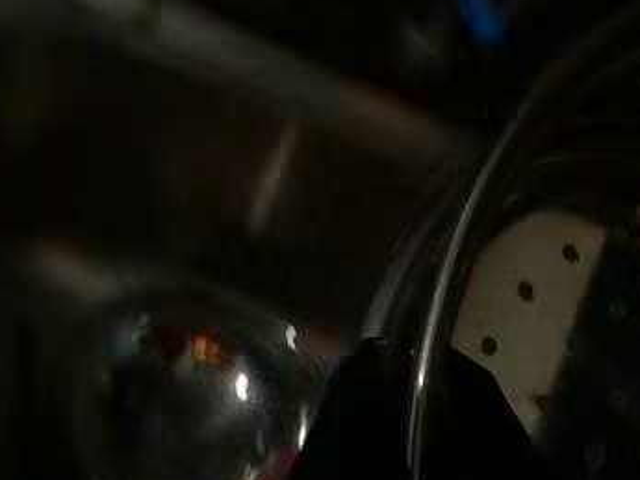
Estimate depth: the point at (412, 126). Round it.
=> 45 cm.
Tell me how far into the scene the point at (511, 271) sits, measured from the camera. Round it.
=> 16 cm.
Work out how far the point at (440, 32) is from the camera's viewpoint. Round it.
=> 47 cm.
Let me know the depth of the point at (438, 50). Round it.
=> 47 cm.
